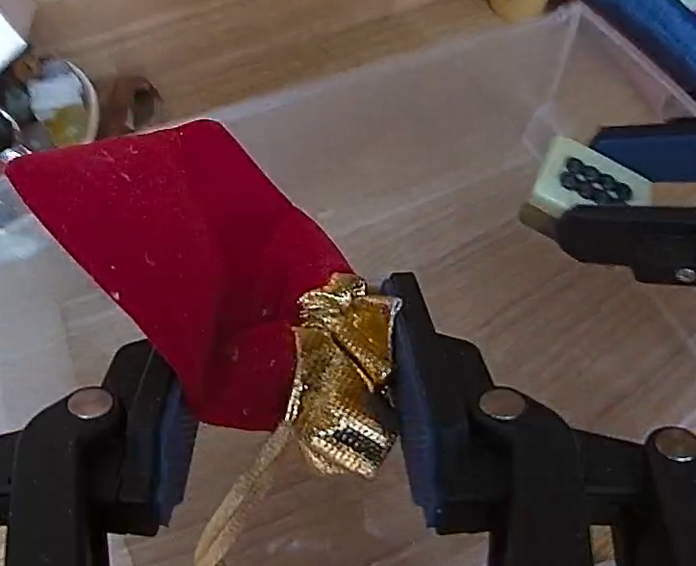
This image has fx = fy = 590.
distance camera the spot at <561, 294> It's roughly 24.4 cm from the lens.
Depth difference? the spot at <172, 63> vs. the spot at <404, 525>. It's 8.8 cm farther away.
From the camera, how far is the spot at <156, 316>? Looks like 9.2 cm.
What's the straight distance from the spot at <146, 488> over to the spot at <561, 294>? approx 20.7 cm
between the spot at <254, 339> and the spot at <482, 451> which is further from camera The spot at <254, 339> is farther.
How far away from the viewer does the spot at <146, 488> sit? Its depth is about 7.4 cm.
How far is the spot at <254, 339> located from the spot at <482, 451>? approx 4.5 cm
